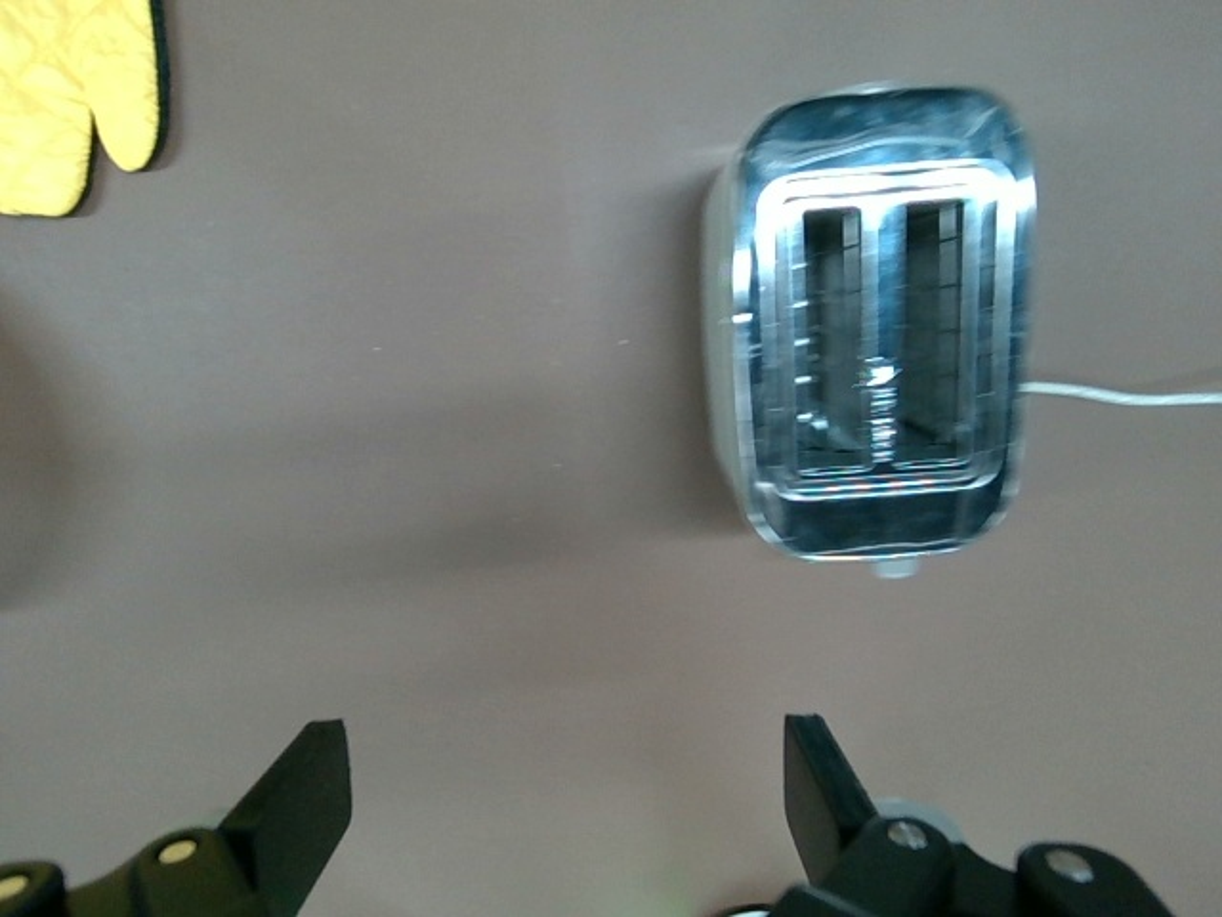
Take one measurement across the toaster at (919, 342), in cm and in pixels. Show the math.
Actual size ≈ 24.3 cm
Endpoints: (787, 106), (1009, 502)
Size in pixels = √((1009 - 787)² + (502 - 106)²) = 454 px
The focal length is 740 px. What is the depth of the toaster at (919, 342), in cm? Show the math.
Depth = focal length · actual size / size in pixels = 740 · 24.3 / 454 = 39.6 cm
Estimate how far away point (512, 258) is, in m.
0.554
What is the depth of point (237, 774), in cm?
65.3
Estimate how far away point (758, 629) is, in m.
0.617
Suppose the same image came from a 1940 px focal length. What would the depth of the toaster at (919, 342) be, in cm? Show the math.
Depth = focal length · actual size / size in pixels = 1940 · 24.3 / 454 = 103.8 cm
